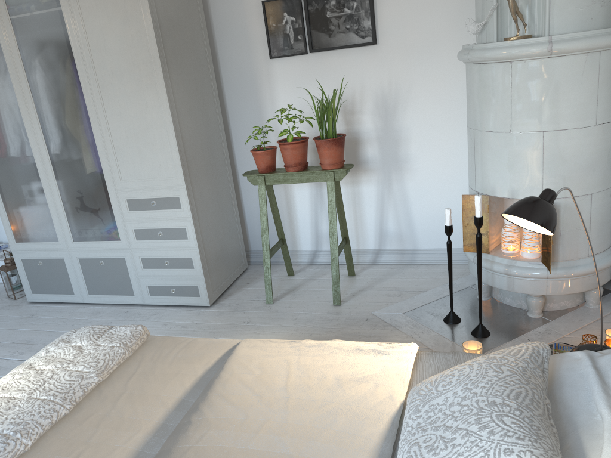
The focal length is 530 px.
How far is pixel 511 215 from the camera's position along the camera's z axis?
64.3 inches

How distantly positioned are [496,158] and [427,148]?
0.81 m

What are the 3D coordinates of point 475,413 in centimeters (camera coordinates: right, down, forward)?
(32, 33, 99)

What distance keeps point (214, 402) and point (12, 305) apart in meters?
3.00

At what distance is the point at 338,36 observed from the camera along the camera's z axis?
3199 mm

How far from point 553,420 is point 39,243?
3340 millimetres

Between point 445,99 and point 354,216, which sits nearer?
point 445,99

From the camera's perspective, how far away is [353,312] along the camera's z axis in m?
2.99

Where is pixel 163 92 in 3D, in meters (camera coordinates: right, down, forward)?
(-0.77, -0.79, 2.86)

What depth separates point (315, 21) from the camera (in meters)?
3.20

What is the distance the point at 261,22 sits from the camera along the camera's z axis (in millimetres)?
3316

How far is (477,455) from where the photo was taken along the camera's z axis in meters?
0.90

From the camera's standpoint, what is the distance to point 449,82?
10.2ft

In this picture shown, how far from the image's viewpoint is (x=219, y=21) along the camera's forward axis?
339 centimetres

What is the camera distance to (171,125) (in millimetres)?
2914

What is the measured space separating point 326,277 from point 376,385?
7.00 feet

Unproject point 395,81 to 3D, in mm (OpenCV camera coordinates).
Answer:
(545, -951, 3209)

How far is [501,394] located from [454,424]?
10cm

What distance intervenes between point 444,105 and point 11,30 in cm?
254

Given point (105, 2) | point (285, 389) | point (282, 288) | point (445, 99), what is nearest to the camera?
point (285, 389)

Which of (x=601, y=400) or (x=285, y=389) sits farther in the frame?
(x=285, y=389)

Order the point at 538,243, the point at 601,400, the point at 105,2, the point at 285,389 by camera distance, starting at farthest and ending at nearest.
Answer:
the point at 105,2 → the point at 538,243 → the point at 285,389 → the point at 601,400

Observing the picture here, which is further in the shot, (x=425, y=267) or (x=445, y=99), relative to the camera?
(x=425, y=267)
